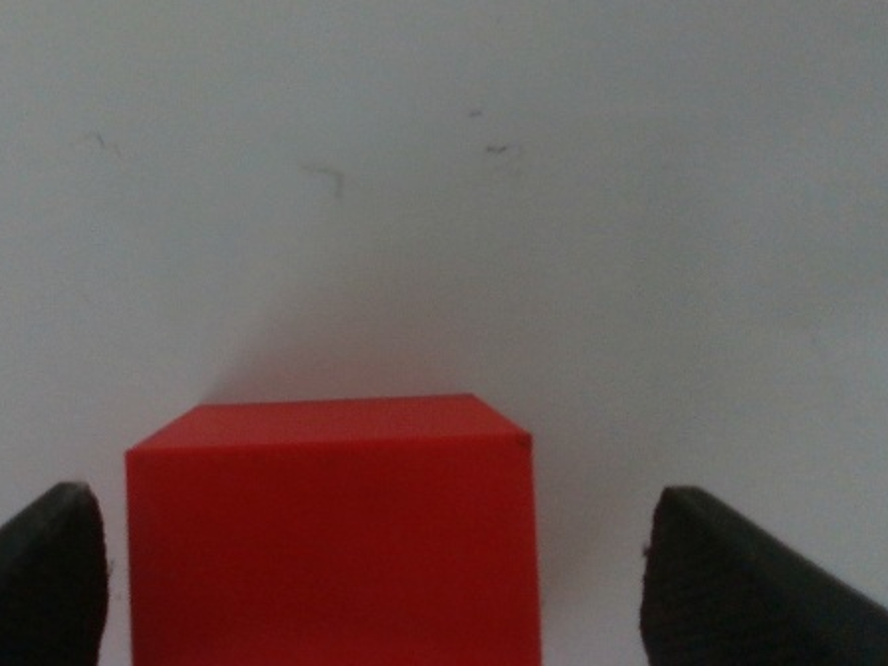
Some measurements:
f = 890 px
| the red cube at (x=333, y=528) L-R distance from jaws (cm; use signs: + is right) | -0.6 |
